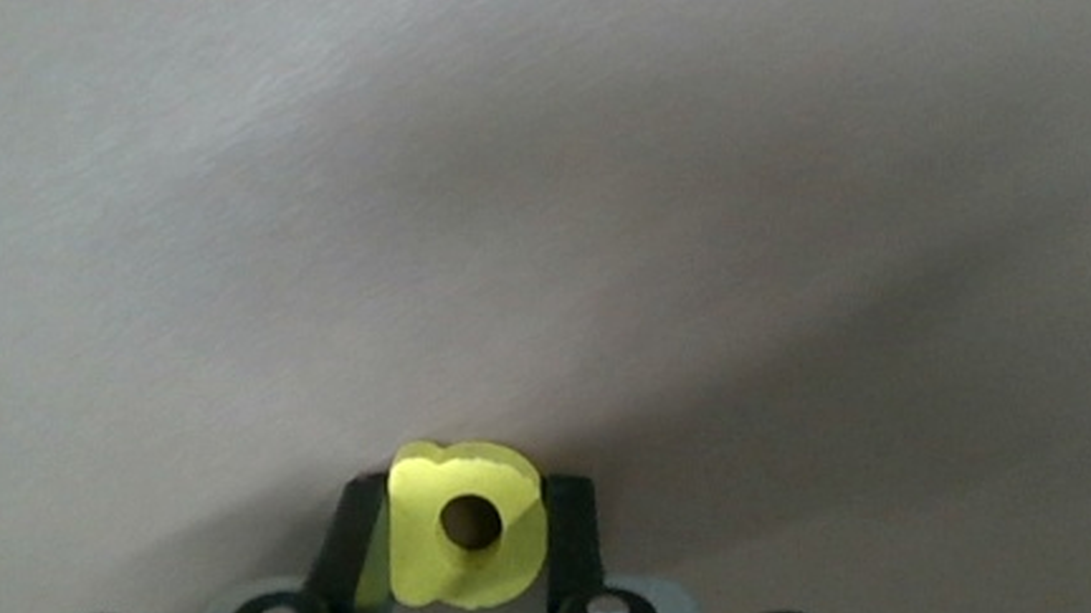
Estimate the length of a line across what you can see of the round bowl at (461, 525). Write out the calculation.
Real span ~ 2.6 cm
Edges: (468, 442), (468, 609)
Span in pixels = 609 - 442 = 167 px
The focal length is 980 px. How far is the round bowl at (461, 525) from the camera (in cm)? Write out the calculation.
Depth = focal length * real span / span in pixels = 980 * 2.6 / 167 = 15.3 cm
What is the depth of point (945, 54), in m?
0.151
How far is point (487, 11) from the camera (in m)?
0.153
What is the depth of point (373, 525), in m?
0.145
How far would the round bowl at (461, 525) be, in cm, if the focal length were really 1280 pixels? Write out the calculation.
Depth = focal length * real span / span in pixels = 1280 * 2.6 / 167 = 19.9 cm
